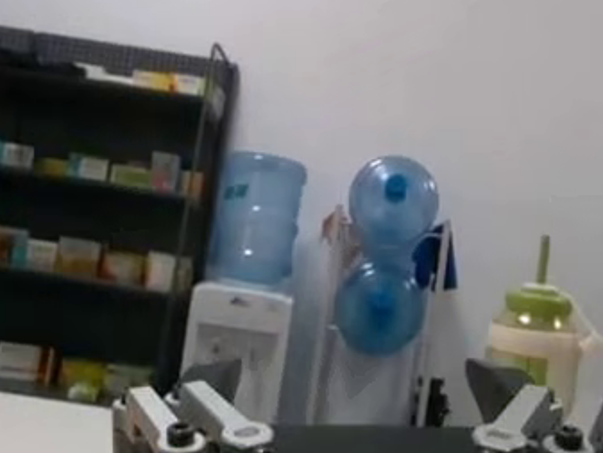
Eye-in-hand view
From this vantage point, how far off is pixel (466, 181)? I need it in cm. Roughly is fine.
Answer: 204
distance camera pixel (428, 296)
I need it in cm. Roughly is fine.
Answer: 171
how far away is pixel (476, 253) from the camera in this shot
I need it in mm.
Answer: 2036
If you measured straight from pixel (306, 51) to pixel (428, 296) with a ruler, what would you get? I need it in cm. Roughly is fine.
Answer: 96
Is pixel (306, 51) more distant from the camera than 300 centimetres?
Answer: nope
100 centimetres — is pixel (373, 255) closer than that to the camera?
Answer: nope
